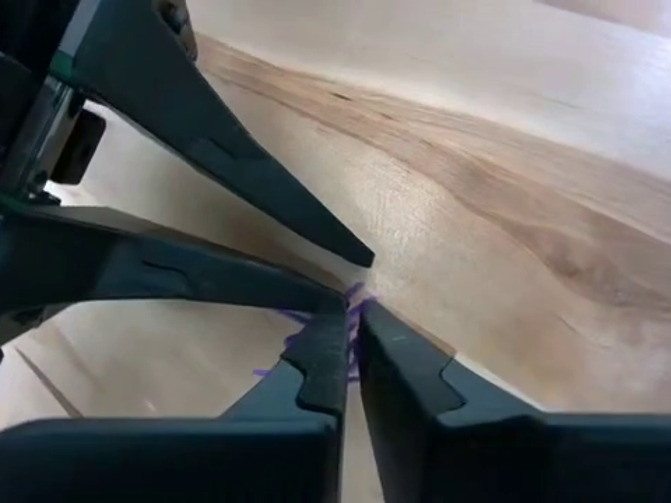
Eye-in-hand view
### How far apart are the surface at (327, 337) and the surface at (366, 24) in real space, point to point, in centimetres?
~9.9 cm.

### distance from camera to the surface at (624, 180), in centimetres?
~10.4 cm.

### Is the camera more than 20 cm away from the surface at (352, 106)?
No.

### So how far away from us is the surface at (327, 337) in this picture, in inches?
~3.2 in.

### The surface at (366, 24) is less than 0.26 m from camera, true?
Yes.

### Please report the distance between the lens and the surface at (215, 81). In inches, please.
~5.9 in.

